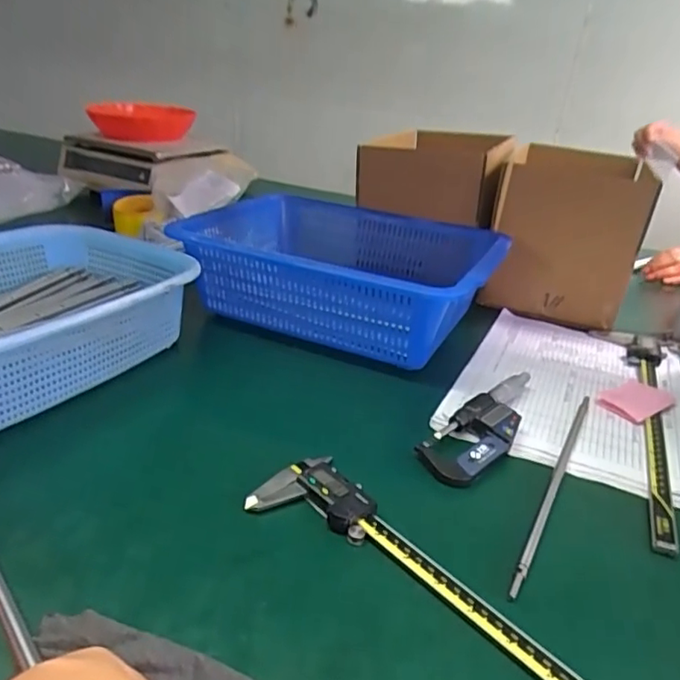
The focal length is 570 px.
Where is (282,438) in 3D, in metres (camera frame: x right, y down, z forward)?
(-0.054, 0.091, 0.529)

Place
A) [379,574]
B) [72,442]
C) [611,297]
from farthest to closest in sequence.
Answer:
[611,297], [72,442], [379,574]

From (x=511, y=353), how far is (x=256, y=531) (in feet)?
1.235

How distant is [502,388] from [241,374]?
0.264 m

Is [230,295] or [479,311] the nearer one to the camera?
[230,295]

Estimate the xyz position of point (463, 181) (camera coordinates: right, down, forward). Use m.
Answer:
(0.164, -0.211, 0.760)

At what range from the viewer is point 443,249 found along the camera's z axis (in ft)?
2.419

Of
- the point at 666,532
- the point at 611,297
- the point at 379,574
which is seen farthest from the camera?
the point at 611,297

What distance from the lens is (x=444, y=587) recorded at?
350 millimetres

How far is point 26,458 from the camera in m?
0.429

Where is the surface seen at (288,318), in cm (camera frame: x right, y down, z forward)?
(-5.8, -2.5, 63.7)

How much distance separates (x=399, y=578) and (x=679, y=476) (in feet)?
0.845

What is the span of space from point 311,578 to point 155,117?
2.755 feet

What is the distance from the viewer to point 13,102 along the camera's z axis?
5.258 feet

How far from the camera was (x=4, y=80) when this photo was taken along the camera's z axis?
158.5 cm

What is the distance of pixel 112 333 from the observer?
49.7 centimetres

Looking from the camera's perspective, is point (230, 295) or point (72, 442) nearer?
point (72, 442)

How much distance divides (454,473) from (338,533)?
0.110 metres

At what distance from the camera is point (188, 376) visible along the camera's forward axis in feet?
1.926

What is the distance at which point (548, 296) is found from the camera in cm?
73.2

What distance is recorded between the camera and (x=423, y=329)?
0.583 meters

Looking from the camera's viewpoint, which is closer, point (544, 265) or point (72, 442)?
point (72, 442)

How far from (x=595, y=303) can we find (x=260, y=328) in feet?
1.374
